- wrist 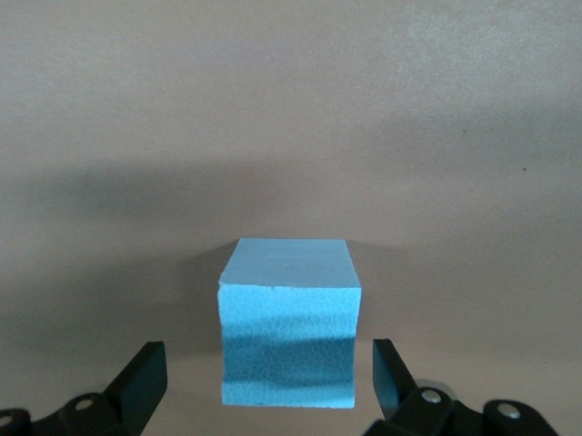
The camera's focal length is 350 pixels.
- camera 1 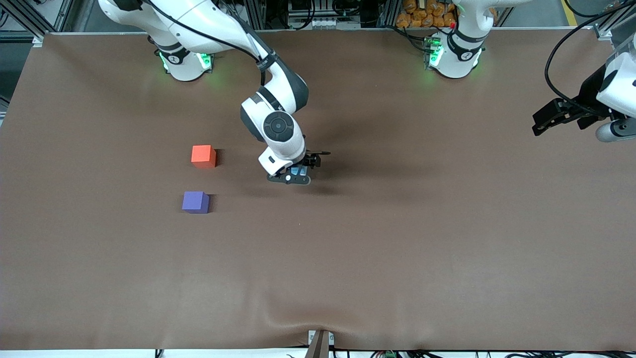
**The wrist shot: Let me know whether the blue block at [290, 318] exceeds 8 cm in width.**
no

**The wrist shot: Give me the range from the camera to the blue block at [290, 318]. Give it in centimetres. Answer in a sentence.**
The depth is 13.1 cm.

